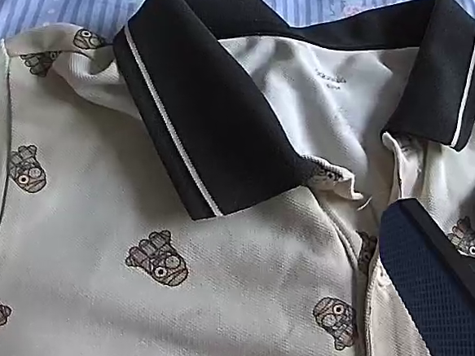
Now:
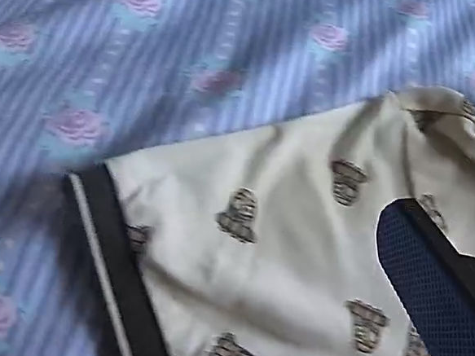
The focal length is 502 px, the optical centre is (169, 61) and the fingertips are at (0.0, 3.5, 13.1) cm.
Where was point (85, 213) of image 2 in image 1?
out of view
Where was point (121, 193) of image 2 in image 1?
out of view
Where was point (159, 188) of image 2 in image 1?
out of view
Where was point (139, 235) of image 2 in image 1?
out of view
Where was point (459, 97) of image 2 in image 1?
[74, 33]
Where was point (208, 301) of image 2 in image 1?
out of view
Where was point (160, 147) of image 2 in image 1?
out of view
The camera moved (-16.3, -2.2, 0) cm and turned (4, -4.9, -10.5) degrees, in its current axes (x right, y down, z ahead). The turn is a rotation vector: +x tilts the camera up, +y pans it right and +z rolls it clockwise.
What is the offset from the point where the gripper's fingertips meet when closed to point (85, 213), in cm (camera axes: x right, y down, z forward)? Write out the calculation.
In image 1: out of view, so can't triangulate
Depth by eye ≈ 16.7 cm
Right of the camera ≈ -2.9 cm
Down from the camera ≈ 5.3 cm
From the fingertips = (right, down, depth) - fingertips = (-2.9, 5.3, 16.7) - (0.0, 3.5, 13.1) = (-2.9, 1.8, 3.6) cm
Would the fingertips close on that exact spot? no
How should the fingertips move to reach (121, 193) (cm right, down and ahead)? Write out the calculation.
In image 1: out of view, so can't triangulate
Depth by eye ≈ 17.4 cm
Right of the camera = (x - centre x) · depth / focal length = (121 - 169) · 17.4 / 502 = -1.7 cm
Down from the camera = (y - centre y) · depth / focal length = (193 - 61) · 17.4 / 502 = 4.6 cm
From the fingertips = (right, down, depth) - fingertips = (-1.7, 4.6, 17.4) - (0.0, 3.5, 13.1) = (-1.7, 1.1, 4.3) cm
Would the fingertips close on that exact spot? no
